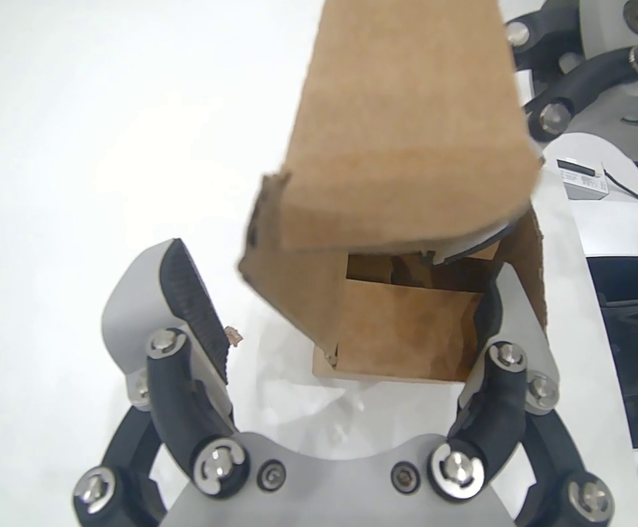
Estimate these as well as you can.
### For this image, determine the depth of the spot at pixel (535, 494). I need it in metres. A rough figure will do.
Around 0.06 m.

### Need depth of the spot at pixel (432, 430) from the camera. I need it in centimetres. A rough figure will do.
Around 17 cm.

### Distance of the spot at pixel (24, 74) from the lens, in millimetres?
Around 230 mm.

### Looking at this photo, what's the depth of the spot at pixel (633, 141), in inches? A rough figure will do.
Around 4 in.

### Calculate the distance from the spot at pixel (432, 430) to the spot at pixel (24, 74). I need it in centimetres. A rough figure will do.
Around 37 cm.

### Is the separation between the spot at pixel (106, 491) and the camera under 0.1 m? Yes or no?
Yes.

